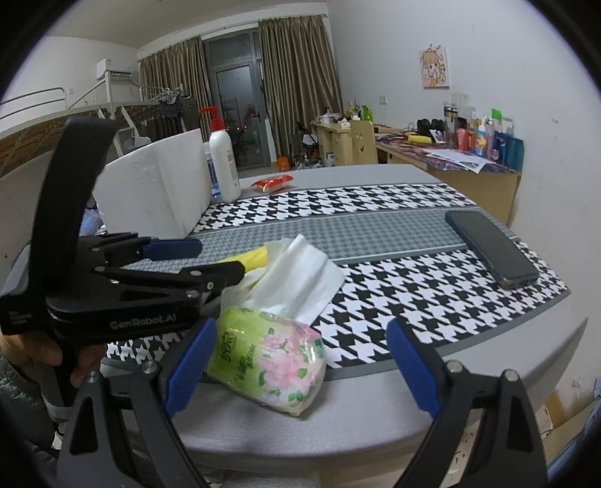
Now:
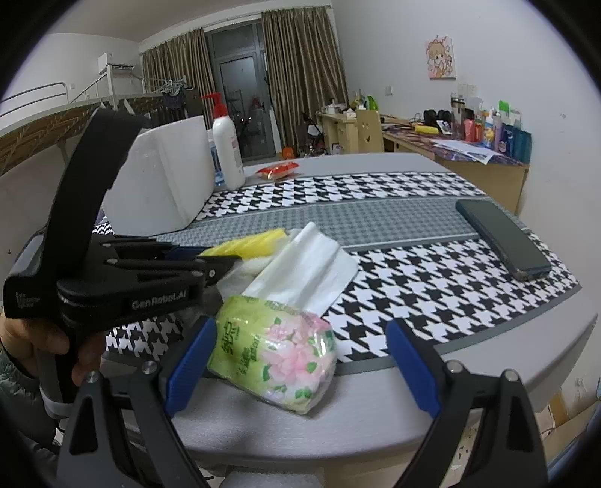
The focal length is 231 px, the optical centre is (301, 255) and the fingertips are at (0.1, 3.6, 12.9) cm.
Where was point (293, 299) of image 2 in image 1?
[285, 310]
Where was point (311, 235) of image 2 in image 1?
[301, 247]
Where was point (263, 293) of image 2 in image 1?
[257, 305]
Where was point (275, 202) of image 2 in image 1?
[269, 215]
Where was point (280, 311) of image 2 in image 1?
[273, 321]
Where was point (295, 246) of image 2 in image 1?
[286, 258]
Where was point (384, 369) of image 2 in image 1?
[372, 374]
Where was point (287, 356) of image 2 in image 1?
[280, 363]
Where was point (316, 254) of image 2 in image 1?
[305, 266]
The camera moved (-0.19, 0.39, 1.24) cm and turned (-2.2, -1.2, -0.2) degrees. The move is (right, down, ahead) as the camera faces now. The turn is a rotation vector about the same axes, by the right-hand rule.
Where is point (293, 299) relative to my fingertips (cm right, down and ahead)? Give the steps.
In image 1: (285, 310)
Lens distortion: small
Without the rotation = (285, 310) rotated by (2.2, 1.2, 0.2) degrees = (290, 301)
Shift in x = 290 - 293 = -3 px, too small to triangulate
Depth ~ 16.7 cm
Right of the camera = (x - centre x) * depth / focal length = (293 - 301) * 16.7 / 231 = -0.6 cm
Down from the camera = (y - centre y) * depth / focal length = (299 - 255) * 16.7 / 231 = 3.2 cm
From the fingertips = (right, down, depth) - fingertips = (-0.6, 3.2, 16.7) - (0.1, 3.6, 12.9) = (-0.7, -0.4, 3.8) cm
Between the fingers? no
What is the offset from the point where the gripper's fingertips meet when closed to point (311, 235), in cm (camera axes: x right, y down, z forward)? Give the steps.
In image 1: (301, 247)
Lens distortion: small
Without the rotation = (301, 247) rotated by (2.2, 1.2, 0.2) degrees = (306, 238)
Shift in x = 306 - 311 = -5 px, too small to triangulate
Depth ~ 19.8 cm
Right of the camera = (x - centre x) * depth / focal length = (311 - 301) * 19.8 / 231 = 0.9 cm
Down from the camera = (y - centre y) * depth / focal length = (235 - 255) * 19.8 / 231 = -1.7 cm
From the fingertips = (right, down, depth) - fingertips = (0.9, -1.7, 19.8) - (0.1, 3.6, 12.9) = (0.8, -5.3, 6.9) cm
Between the fingers? no
